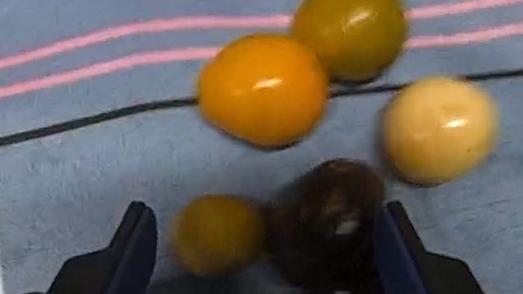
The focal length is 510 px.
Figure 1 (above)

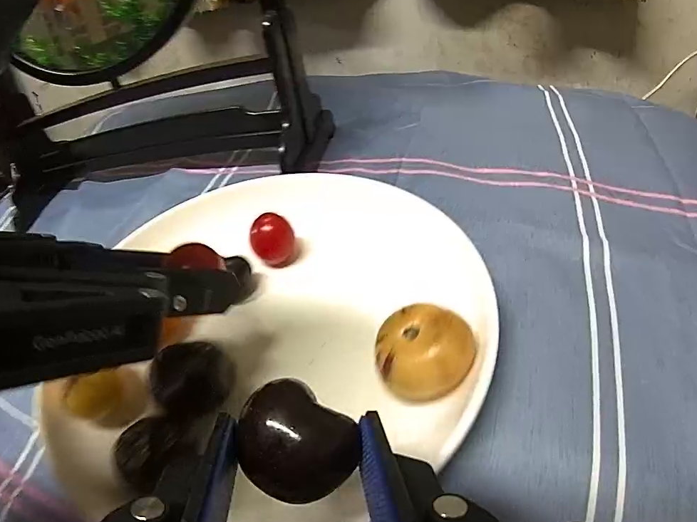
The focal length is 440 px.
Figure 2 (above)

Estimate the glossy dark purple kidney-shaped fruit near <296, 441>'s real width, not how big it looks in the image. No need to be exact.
~3 centimetres.
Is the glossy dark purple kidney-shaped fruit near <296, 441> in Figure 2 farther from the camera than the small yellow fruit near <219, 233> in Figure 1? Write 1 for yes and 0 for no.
0
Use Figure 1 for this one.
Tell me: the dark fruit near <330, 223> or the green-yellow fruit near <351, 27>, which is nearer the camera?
The dark fruit.
